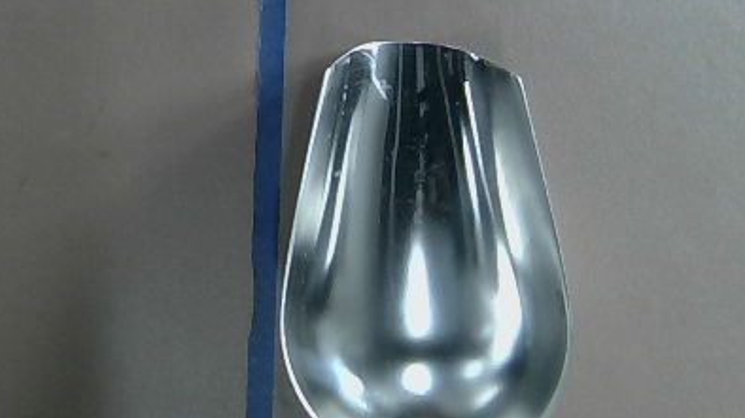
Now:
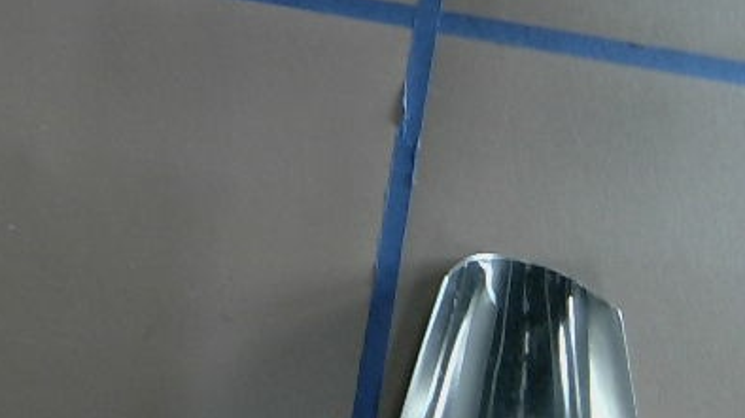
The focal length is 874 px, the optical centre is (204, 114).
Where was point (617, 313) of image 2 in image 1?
[517, 81]
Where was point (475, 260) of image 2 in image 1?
[359, 50]
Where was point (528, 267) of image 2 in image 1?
[420, 48]
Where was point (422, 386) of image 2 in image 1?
[315, 191]
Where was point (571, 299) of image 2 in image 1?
[467, 75]
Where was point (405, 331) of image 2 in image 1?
[297, 137]
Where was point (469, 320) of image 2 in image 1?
[360, 114]
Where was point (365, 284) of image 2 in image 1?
[250, 94]
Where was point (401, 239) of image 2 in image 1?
[282, 39]
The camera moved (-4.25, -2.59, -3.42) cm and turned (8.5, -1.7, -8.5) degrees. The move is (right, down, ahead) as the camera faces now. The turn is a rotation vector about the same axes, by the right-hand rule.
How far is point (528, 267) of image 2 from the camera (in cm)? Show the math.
Same point in image 1: (420, 48)
Lens distortion: small
With the camera's turn undone = (420, 48) rotated by (-8.5, 1.7, 8.5) degrees = (446, 212)
Parallax in x = 446 - 528 = -82 px
Pixels from centre = 446 - 204 = 242 px
Depth = (focal length * move right - pixels from centre * move ahead) / parallax = (874 * (-4.25) - 242 * (-3.42)) / (-82) = (-3714.5 - (-827.64)) / (-82) = -2886.86 / (-82) = 35.2 cm
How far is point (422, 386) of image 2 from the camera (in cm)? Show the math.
Same point in image 1: (315, 191)
Lens distortion: small
With the camera's turn undone = (315, 191) rotated by (-8.5, 1.7, 8.5) degrees = (322, 343)
Parallax in x = 322 - 422 = -100 px
Pixels from centre = 322 - 204 = 118 px
Depth = (focal length * move right - pixels from centre * move ahead) / parallax = (874 * (-4.25) - 118 * (-3.42)) / (-100) = (-3714.5 - (-403.56)) / (-100) = -3310.94 / (-100) = 33.1 cm
